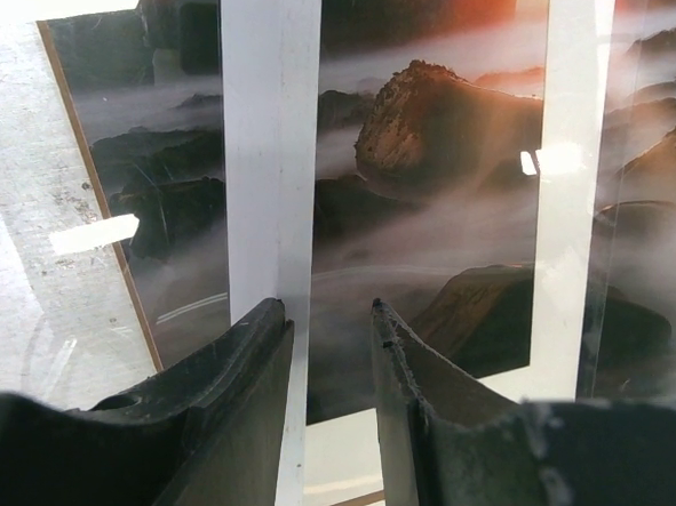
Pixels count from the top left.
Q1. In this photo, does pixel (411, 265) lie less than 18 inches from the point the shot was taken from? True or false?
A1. True

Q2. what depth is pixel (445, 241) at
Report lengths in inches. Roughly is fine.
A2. 7 inches

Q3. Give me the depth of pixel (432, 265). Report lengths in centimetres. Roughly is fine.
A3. 19 centimetres

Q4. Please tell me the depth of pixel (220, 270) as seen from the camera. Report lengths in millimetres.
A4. 172 millimetres

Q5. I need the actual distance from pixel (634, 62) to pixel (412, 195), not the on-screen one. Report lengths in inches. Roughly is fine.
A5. 4 inches

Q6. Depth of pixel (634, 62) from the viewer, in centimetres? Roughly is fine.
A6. 18 centimetres

